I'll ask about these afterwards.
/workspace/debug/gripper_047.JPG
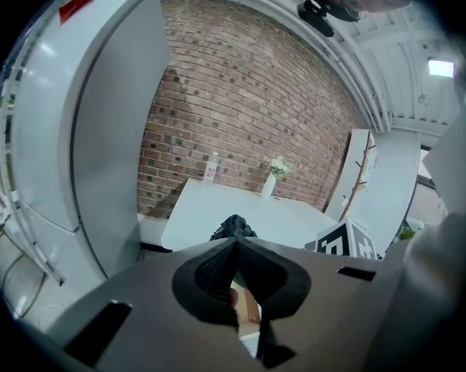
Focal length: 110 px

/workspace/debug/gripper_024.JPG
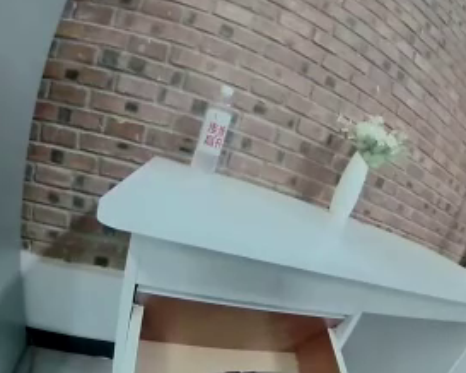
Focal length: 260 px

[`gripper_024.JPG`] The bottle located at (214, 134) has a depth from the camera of 64.4 centimeters.
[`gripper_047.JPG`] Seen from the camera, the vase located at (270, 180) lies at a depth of 77.6 centimeters.
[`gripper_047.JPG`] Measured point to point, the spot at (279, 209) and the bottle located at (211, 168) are 51.2 centimeters apart.
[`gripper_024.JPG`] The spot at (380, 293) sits 30.6 centimeters from the camera.
